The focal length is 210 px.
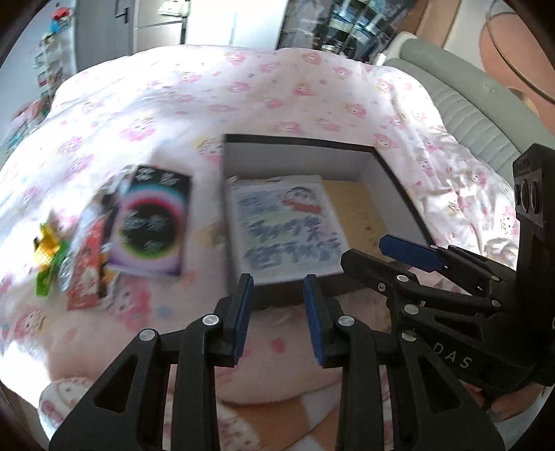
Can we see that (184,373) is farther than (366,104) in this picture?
No

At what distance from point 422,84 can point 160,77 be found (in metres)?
1.179

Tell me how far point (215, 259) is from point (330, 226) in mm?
181

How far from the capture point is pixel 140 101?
44.1 centimetres

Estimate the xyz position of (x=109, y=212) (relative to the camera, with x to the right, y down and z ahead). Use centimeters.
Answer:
(-26.0, -2.1, 26.1)

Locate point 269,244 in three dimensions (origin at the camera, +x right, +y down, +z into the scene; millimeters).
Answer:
(-8, 26, 293)

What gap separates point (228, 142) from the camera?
30.3 centimetres

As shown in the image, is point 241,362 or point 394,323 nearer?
point 394,323

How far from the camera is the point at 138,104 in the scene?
1.409 ft

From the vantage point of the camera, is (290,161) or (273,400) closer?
(273,400)

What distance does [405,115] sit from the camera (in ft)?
2.022

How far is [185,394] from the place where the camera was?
1.69 inches

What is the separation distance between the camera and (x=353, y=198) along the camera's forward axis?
1.265 ft

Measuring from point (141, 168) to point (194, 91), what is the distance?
0.431 m

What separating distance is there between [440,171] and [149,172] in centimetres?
73.2

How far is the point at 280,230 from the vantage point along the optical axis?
1.009 ft

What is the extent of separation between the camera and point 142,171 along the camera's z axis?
30.1 cm

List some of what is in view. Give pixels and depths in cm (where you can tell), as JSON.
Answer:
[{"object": "pink patterned bedspread", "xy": [243, 97], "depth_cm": 58.8}, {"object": "grey padded headboard", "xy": [468, 104]}, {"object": "cartoon picture sheet", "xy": [288, 229], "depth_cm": 31.1}, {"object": "black-rimmed box", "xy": [298, 141], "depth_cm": 33.7}, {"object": "rainbow ring", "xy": [153, 226]}]
